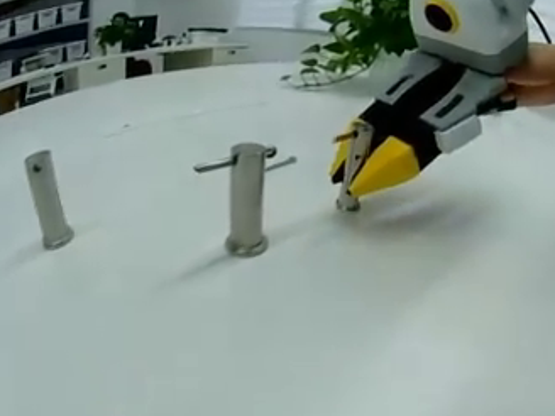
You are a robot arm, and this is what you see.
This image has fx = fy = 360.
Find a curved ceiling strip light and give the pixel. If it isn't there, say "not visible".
not visible
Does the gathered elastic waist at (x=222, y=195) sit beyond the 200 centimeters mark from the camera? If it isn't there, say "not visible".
not visible
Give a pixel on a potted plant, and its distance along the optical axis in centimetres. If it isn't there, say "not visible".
(x=361, y=24), 76.1 centimeters
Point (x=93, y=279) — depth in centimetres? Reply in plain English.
The range from the camera to point (x=93, y=279) is 19.3 centimeters.
